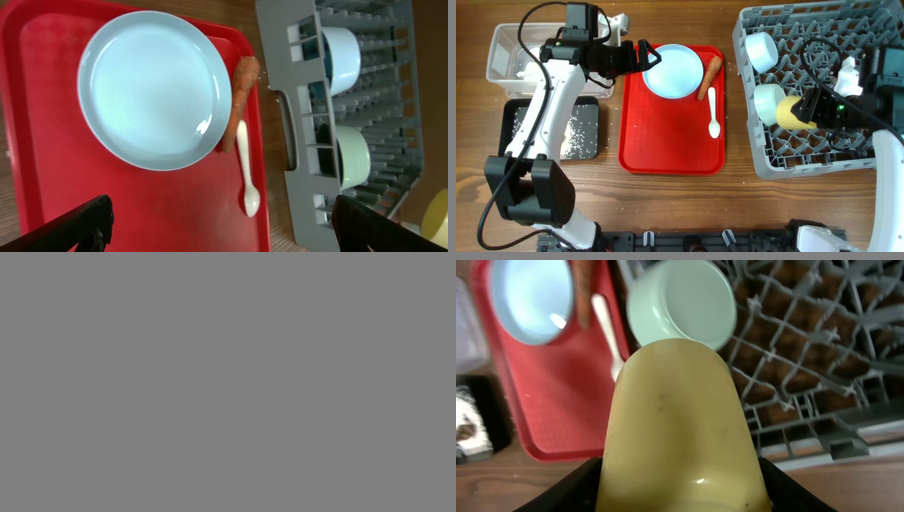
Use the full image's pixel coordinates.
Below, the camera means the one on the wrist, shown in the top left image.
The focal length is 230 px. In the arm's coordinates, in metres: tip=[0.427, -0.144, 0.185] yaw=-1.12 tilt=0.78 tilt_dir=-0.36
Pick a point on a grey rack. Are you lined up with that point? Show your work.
Grey rack: pixel (280, 56)
Going straight down, the gripper lands at: (121, 163)
Offset right in the picture: about 0.234 m
Offset up in the picture: about 0.165 m
Picture right, in the arm's axes = (cos(yaw), sin(yaw)) = (cos(-1.12), sin(-1.12)) = (0.436, -0.900)
Picture up, in the arm's axes = (-sin(yaw), cos(yaw)) = (0.900, 0.436)
Move = offset right * picture right + offset up * picture up = 0.234 * (0.436, -0.900) + 0.165 * (0.900, 0.436) = (0.251, -0.139) m
Goal = tip + move = (0.427, -0.144) + (0.251, -0.139) = (0.678, -0.283) m
Distance to move = sqrt(0.251^2 + (-0.139)^2) = 0.287 m
Lined up (within 0.02 m)? 0.287 >= 0.02, so no
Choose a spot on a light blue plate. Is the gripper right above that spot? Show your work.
Light blue plate: pixel (151, 88)
Going straight down, the gripper lands at: (121, 163)
Offset right in the picture: about 0.031 m
Offset up in the picture: about 0.087 m
Picture right, in the arm's axes = (cos(yaw), sin(yaw)) = (cos(-1.12), sin(-1.12)) = (0.436, -0.900)
Picture up, in the arm's axes = (-sin(yaw), cos(yaw)) = (0.900, 0.436)
Move = offset right * picture right + offset up * picture up = 0.031 * (0.436, -0.900) + 0.087 * (0.900, 0.436) = (0.092, 0.010) m
Goal = tip + move = (0.427, -0.144) + (0.092, 0.010) = (0.519, -0.134) m
Distance to move = sqrt(0.092^2 + 0.010^2) = 0.093 m
Lined up (within 0.02 m)? 0.093 >= 0.02, so no
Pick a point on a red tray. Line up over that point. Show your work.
Red tray: pixel (42, 140)
Going straight down, the gripper lands at: (121, 163)
Offset right in the picture: about -0.071 m
Offset up in the picture: about 0.025 m
Picture right, in the arm's axes = (cos(yaw), sin(yaw)) = (cos(-1.12), sin(-1.12)) = (0.436, -0.900)
Picture up, in the arm's axes = (-sin(yaw), cos(yaw)) = (0.900, 0.436)
Move = offset right * picture right + offset up * picture up = -0.071 * (0.436, -0.900) + 0.025 * (0.900, 0.436) = (-0.008, 0.075) m
Goal = tip + move = (0.427, -0.144) + (-0.008, 0.075) = (0.419, -0.069) m
Distance to move = sqrt((-0.008)^2 + 0.075^2) = 0.075 m
Lined up before the move (within 0.02 m)? 0.075 >= 0.02, so no
